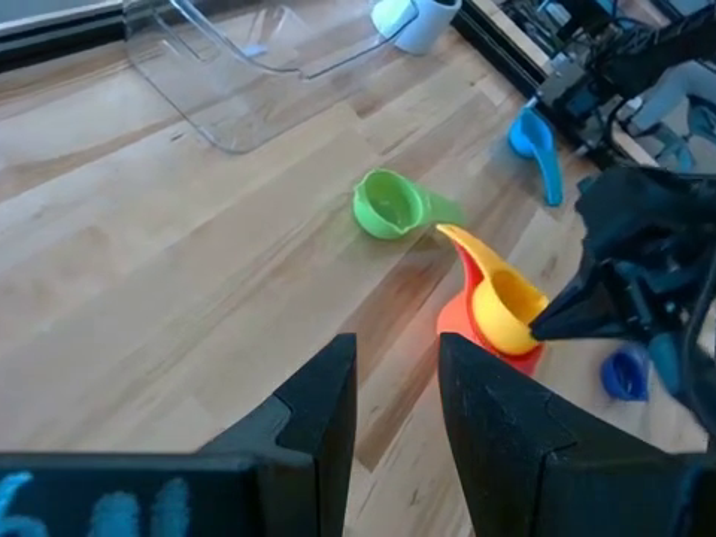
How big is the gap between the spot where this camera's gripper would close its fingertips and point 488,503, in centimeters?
3.8

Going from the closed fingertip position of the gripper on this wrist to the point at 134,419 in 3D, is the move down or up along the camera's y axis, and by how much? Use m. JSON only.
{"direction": "down", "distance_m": 0.073}

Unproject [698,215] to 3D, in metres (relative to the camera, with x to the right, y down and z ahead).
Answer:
(0.196, -0.031, 0.276)

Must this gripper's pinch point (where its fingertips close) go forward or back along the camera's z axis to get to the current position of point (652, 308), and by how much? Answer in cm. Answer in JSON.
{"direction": "forward", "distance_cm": 18.6}

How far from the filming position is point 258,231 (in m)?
0.40

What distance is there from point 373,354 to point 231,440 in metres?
0.34

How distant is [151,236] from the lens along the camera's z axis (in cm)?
35.6

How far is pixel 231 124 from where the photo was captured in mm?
443

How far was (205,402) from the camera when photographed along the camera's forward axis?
318 mm

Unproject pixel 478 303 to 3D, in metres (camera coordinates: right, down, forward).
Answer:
(0.098, 0.029, 0.393)

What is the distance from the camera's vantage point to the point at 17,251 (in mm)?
308

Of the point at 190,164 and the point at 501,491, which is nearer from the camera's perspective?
the point at 501,491

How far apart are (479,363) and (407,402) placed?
31.6 centimetres

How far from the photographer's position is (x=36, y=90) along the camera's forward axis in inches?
14.43

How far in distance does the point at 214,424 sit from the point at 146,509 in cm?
30.1

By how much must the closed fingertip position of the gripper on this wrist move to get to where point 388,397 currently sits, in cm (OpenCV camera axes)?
(1.4, 8.3, 27.5)

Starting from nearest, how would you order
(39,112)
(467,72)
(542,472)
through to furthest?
1. (542,472)
2. (39,112)
3. (467,72)

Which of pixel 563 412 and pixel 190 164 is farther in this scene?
pixel 190 164

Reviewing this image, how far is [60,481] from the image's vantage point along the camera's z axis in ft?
0.12

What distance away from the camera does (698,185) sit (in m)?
0.29

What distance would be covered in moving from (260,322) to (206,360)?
5.0 cm

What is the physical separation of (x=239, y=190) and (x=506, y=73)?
528mm

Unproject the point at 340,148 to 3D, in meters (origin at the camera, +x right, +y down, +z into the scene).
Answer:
(-0.018, -0.123, 0.498)

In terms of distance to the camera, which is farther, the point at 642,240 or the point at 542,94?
the point at 542,94

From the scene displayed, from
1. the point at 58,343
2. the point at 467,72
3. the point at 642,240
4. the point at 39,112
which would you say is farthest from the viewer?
the point at 467,72

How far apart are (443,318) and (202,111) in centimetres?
28.5

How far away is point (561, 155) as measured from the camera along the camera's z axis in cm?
71.8
